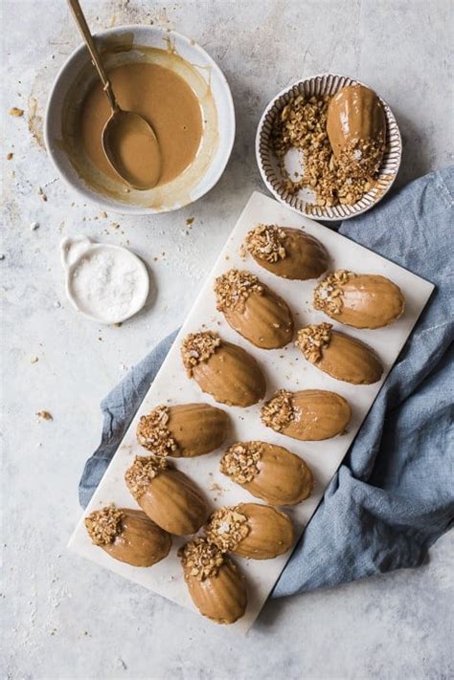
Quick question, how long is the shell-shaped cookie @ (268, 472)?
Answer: 8 centimeters.
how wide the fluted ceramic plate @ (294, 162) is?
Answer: 12 centimeters
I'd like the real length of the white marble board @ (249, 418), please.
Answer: It's 34 centimeters long.
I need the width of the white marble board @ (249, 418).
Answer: About 17 centimeters across.
